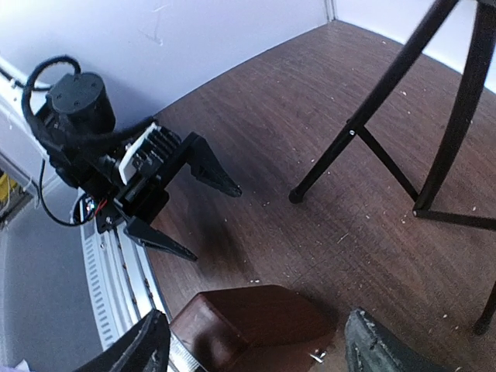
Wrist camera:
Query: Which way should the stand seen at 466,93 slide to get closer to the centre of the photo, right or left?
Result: Left
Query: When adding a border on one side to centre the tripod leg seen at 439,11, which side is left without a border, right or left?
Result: Left
